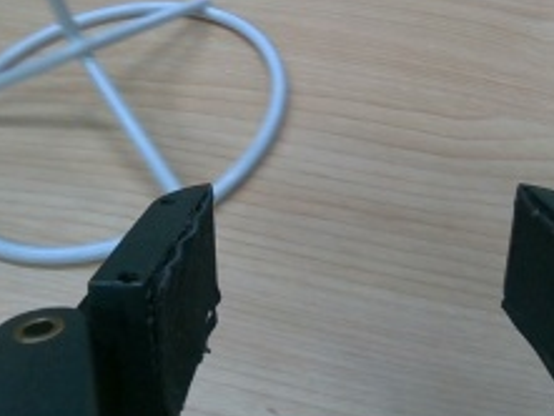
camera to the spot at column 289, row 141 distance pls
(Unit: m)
0.194
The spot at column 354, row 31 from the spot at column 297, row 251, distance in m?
0.109
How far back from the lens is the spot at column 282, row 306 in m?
0.157
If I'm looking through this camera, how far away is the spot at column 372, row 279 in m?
0.158
